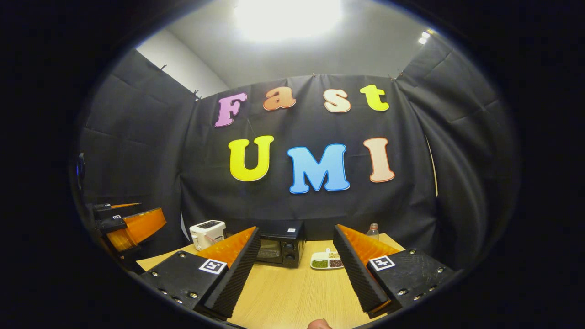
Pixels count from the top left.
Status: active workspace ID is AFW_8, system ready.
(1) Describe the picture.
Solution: A fisheye view shows a gripper's two jaws over a wooden table with a few kitchen items, in front of black curtains with colourful letters on them.
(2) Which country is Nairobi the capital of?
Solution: Kenya
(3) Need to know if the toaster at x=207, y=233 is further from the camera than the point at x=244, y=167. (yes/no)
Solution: no
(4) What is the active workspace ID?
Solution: The active workspace ID is AFW_8.
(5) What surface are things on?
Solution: They are on a light wooden tabletop.
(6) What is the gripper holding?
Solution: The gripper isn't holding anything.
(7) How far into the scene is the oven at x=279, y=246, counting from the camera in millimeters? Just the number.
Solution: 495
